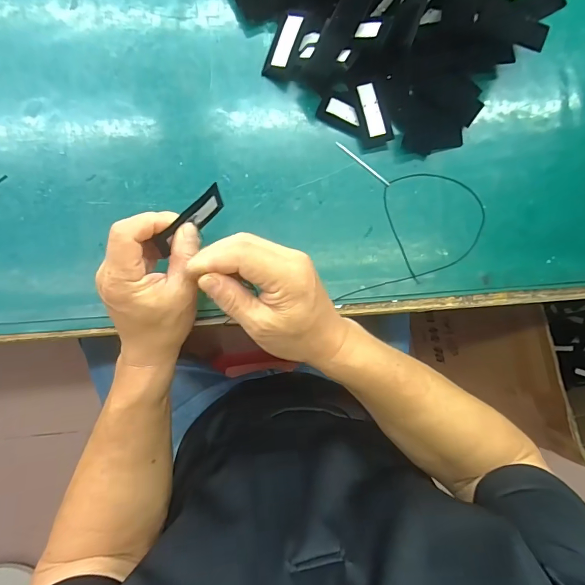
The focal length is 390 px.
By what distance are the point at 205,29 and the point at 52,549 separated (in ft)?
1.683

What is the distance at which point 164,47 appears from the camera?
40.3 centimetres

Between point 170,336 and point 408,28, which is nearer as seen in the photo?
point 170,336

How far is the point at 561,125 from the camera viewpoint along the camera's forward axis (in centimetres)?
44.0

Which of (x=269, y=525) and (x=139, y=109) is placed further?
(x=139, y=109)

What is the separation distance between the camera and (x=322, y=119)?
0.415 metres

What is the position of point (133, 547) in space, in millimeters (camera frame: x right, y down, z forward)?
(-138, 222, 335)

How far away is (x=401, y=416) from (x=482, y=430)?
0.070 meters

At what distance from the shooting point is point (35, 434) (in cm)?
120.3

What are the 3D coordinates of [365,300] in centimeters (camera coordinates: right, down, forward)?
(7.7, 0.9, 40.5)

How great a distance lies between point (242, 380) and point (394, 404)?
0.979 ft

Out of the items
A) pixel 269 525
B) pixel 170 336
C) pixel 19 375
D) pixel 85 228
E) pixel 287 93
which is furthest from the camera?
pixel 19 375

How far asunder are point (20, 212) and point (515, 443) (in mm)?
508

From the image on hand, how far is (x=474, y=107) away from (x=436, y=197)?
10.8cm

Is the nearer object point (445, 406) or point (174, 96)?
point (445, 406)

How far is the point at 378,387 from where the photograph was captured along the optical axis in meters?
0.319

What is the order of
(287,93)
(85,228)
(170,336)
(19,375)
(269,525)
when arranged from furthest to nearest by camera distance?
(19,375)
(287,93)
(85,228)
(170,336)
(269,525)

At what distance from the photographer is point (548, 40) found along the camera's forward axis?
0.448m

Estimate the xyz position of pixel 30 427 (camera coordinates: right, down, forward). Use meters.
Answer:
(-0.814, 0.420, 1.196)

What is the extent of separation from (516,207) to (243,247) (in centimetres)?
32.8

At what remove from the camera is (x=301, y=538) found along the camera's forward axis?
24.2 cm

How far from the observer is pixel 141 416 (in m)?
0.329

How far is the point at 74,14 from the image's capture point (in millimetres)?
396
